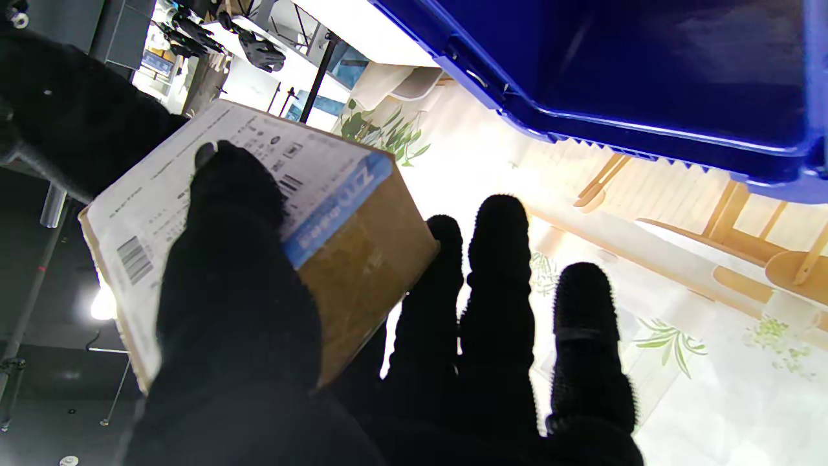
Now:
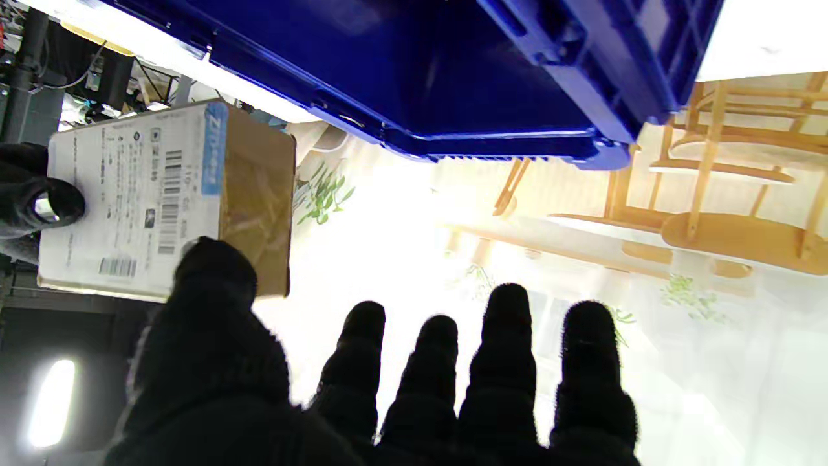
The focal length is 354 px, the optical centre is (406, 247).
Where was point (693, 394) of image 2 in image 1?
[749, 444]
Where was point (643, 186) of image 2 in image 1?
[760, 211]
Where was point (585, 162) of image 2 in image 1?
[769, 186]
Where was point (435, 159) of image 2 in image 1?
[554, 139]
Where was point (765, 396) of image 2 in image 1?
out of view
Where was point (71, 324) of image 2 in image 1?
hidden
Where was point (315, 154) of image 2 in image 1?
[393, 100]
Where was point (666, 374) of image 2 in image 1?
[725, 416]
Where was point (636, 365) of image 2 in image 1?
[692, 396]
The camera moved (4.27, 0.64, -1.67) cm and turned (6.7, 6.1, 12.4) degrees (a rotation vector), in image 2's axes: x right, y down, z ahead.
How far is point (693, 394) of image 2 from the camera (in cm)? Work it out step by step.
Match in image 1: (749, 444)
Lens distortion: too large to triangulate
Depth by eye ≈ 44.1 cm
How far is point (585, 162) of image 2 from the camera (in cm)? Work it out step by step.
Match in image 1: (769, 186)
Lens distortion: small
With the camera's turn undone = (769, 186) rotated by (-6.7, -6.1, -12.4) degrees = (678, 167)
Parallax in x = 678 − 585 = 93 px
Pixels from centre = 678 − 406 = 272 px
Depth = (focal length × move right − pixels from centre × move ahead) ÷ parallax = (354 × 4.27 − 272 × (-1.67)) ÷ 93 = (1511.58 − (-454.24)) ÷ 93 = 1965.82 ÷ 93 = 21.1 cm
